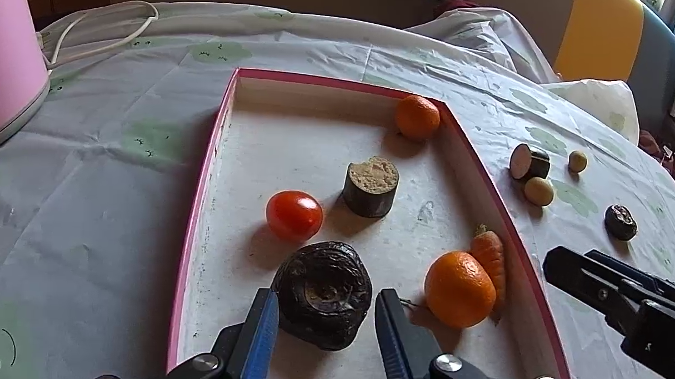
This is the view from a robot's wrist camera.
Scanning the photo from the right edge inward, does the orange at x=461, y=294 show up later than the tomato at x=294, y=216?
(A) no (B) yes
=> A
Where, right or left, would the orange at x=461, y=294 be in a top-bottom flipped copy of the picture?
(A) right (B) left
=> A
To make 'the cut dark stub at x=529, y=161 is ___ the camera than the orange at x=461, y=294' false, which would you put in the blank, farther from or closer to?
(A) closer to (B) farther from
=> A
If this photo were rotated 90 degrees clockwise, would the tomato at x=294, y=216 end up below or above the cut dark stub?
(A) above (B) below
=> A
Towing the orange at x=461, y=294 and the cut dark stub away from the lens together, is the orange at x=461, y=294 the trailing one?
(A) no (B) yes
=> B
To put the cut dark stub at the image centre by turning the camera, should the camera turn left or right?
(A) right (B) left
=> A
